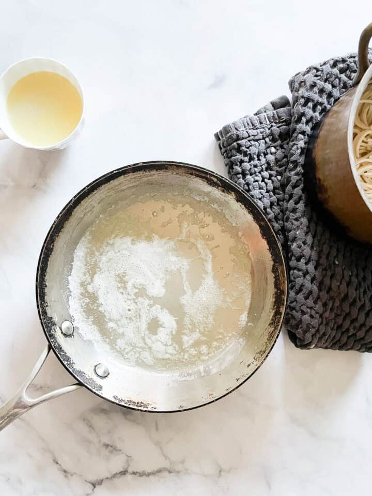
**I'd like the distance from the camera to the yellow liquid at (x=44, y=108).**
734 mm.

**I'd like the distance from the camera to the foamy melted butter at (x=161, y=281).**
746 mm.

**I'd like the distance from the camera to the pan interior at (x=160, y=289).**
746 mm.

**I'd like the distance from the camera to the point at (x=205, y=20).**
771 mm.

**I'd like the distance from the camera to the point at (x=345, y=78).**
728 mm.

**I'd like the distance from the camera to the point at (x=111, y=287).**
742 mm.

